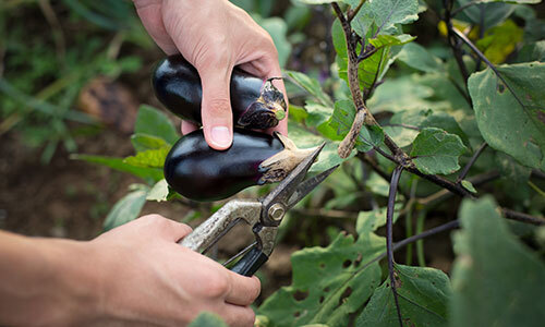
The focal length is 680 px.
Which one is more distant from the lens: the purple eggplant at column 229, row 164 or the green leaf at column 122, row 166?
The more distant is the green leaf.
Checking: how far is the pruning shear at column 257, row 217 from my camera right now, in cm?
The camera is 50.3 centimetres from the pruning shear at column 257, row 217.
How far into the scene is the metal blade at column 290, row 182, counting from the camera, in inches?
Around 19.9 inches.
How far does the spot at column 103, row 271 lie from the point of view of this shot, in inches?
I'd estimate 16.3 inches.
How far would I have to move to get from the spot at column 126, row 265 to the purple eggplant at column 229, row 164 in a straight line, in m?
It comes to 0.117 metres.
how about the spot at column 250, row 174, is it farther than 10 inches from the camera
yes
